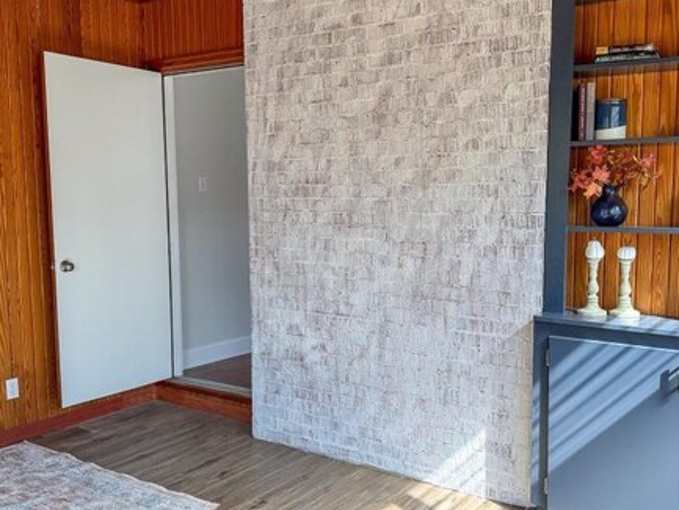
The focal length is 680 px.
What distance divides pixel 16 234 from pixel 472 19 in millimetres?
2729

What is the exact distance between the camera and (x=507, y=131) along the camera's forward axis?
9.38 feet

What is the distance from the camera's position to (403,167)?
3.18 meters

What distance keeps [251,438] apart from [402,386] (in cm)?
107

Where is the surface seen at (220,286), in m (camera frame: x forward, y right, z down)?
(5.44, -0.93, 0.25)

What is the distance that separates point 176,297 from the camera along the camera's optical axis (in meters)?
4.66

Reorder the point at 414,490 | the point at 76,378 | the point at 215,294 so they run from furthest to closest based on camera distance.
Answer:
1. the point at 215,294
2. the point at 76,378
3. the point at 414,490

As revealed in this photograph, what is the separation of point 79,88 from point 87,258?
0.96 meters

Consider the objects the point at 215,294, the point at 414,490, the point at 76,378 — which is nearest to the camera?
the point at 414,490

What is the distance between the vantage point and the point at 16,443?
3885 millimetres

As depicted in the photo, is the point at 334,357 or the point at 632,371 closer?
the point at 632,371

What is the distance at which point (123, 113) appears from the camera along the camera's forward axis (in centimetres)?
425

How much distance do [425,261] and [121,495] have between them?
1.75 m

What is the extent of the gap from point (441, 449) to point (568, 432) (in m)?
0.67

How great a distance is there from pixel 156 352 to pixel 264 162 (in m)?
1.58

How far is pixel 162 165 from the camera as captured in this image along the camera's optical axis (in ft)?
14.8

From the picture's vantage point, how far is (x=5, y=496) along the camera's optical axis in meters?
3.19

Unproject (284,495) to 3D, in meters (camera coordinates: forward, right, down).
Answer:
(3.14, -0.25, 1.10)

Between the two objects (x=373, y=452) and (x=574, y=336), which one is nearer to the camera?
(x=574, y=336)

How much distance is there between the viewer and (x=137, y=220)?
4375 mm

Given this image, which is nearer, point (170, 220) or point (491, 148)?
point (491, 148)

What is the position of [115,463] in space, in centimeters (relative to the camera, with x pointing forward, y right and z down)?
(356, -114, 107)

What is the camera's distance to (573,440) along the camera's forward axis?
105 inches
